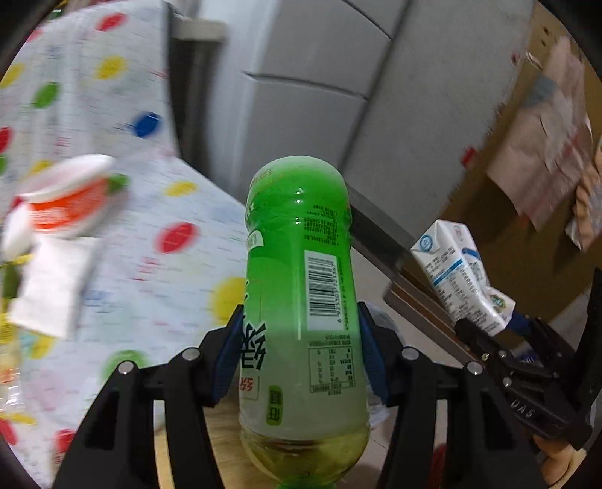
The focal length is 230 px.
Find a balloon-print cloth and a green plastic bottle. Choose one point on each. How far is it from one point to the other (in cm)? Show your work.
Balloon-print cloth: at (172, 228), depth ≈ 23.6 cm
Green plastic bottle: at (301, 388), depth ≈ 7.9 cm
Offset across the image ≈ 16.8 cm
Depth offset = 23.6 - 7.9 = 15.7 cm
Straight-line distance = √(offset across the image² + depth offset²) = √(16.8² + 15.7²) = 23.0 cm
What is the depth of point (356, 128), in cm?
83.6
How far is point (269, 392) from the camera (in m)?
0.08
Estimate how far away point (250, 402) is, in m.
0.08
